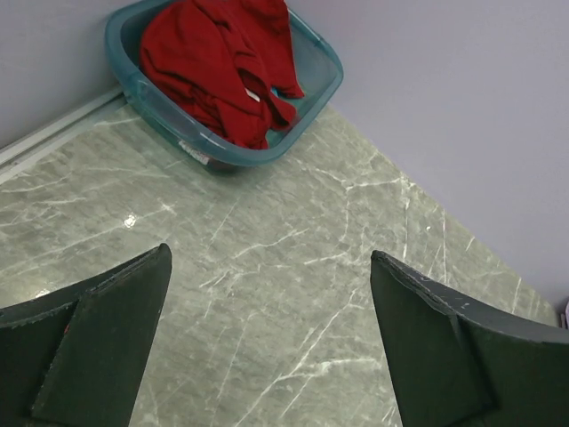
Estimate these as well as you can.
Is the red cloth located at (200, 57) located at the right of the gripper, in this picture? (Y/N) N.
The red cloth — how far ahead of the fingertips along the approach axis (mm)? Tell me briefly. 346 millimeters or so.
